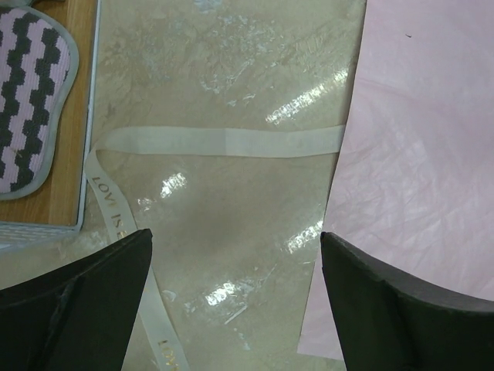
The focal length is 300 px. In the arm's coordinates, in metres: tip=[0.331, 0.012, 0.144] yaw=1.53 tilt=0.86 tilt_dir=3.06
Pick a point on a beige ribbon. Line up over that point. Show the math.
Beige ribbon: pixel (141, 139)
Where the gripper would land: (233, 217)
Gap right in the picture ≈ -0.084 m
Gap up in the picture ≈ 0.070 m
Picture right, in the arm's axes = (cos(yaw), sin(yaw)) = (cos(1.53), sin(1.53)) = (0.041, 0.999)
Picture up, in the arm's axes = (-sin(yaw), cos(yaw)) = (-0.999, 0.041)
Move = gap right × picture right + gap up × picture up = -0.084 × (0.041, 0.999) + 0.070 × (-0.999, 0.041) = (-0.073, -0.081) m
Goal = tip + move = (0.331, 0.012) + (-0.073, -0.081) = (0.258, -0.069) m
Distance to move = √((-0.073)² + (-0.081)²) = 0.109 m
Already lined up (within 0.02 m)? 0.109 ≥ 0.02, so no
